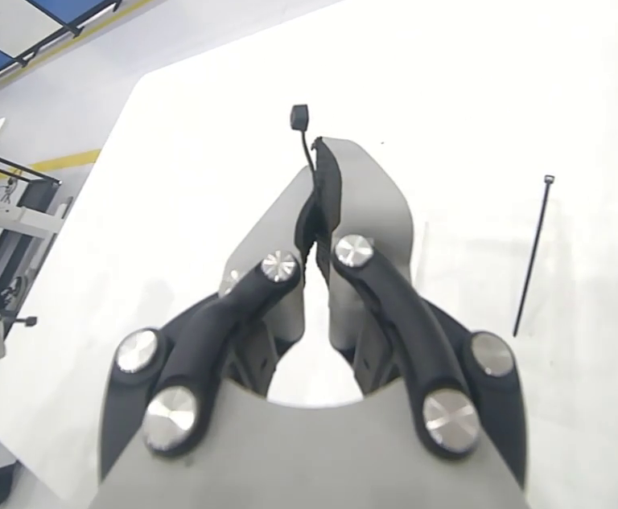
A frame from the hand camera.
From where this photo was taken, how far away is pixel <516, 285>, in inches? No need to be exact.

~9 in.

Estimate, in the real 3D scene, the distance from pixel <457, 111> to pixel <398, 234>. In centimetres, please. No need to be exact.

~24 cm.

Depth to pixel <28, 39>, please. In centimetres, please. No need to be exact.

~297 cm.

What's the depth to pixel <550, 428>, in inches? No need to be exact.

~8 in.

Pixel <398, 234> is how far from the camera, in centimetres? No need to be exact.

~9 cm.

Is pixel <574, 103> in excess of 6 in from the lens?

Yes.

